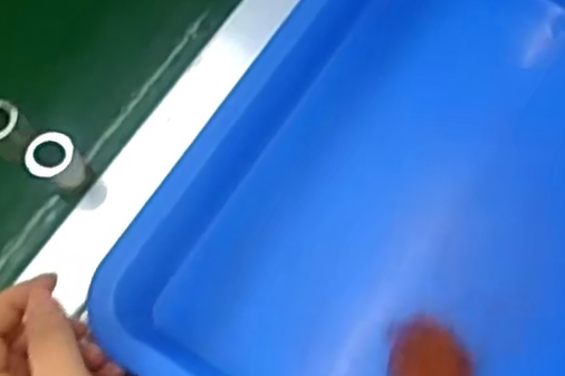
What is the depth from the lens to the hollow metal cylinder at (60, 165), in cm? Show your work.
Edge pixels: (23, 163), (86, 163)
Real size parallel to the image plane ≈ 3.4 cm
Apparent size = 86 − 23 = 63 px
Focal length ≈ 720 px
Distance = focal length × real size / apparent size = 720 × 3.4 / 63 = 38.9 cm
